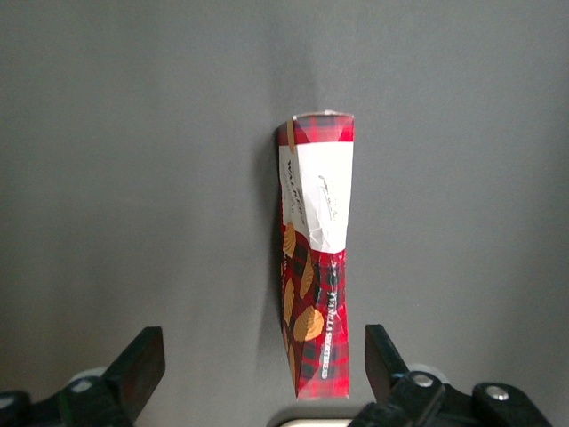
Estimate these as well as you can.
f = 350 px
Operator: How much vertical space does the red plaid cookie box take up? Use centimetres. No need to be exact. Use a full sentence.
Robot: The red plaid cookie box rises 11 centimetres from the table.
